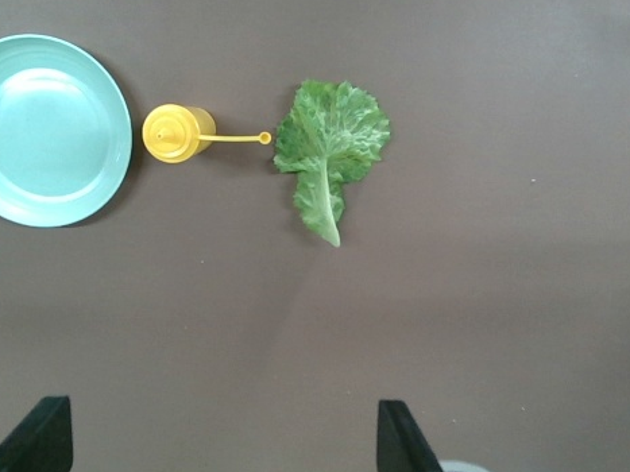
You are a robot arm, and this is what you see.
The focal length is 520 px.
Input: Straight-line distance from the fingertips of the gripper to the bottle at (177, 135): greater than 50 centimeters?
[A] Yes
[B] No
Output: [B]
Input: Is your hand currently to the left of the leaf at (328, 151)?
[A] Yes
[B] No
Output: [A]
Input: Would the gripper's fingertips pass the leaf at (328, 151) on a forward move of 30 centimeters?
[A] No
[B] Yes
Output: [A]
